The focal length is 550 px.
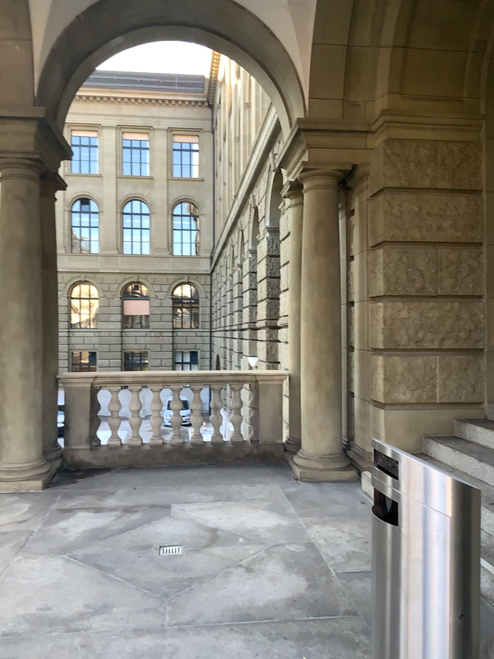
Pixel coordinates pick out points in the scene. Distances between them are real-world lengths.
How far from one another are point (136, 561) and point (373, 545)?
60.5 inches

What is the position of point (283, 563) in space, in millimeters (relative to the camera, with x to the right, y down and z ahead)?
(229, 1489, 3371)

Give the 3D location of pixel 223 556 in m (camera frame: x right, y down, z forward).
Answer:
(-0.14, 1.49, 3.48)

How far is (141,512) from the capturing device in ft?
14.2

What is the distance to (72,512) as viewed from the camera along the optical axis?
433 centimetres

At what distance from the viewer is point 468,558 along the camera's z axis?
1805 mm

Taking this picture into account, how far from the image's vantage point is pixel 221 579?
3.17 m

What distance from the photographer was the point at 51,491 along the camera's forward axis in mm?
4902

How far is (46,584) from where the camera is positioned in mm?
3100

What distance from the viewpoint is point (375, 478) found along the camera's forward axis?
13.6ft

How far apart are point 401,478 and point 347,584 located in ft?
5.22

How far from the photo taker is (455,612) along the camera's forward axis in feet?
5.99

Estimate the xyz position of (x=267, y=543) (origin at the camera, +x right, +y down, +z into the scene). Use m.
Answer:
(0.15, 1.49, 3.69)

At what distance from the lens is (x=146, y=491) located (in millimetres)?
4922
